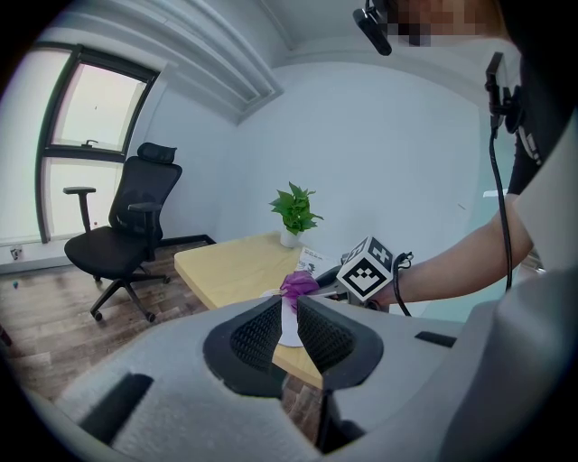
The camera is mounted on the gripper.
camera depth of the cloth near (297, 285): 11.5 inches
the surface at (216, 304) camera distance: 9.4 inches
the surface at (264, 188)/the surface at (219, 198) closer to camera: The surface at (264, 188)
